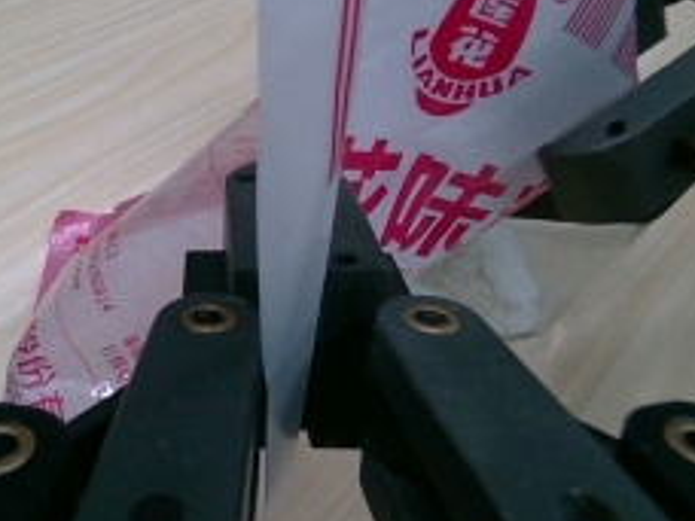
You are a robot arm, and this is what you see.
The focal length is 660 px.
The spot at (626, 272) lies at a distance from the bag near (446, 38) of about 20 cm.
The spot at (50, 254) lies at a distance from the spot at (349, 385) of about 16 cm.
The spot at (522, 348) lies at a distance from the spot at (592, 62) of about 13 cm.
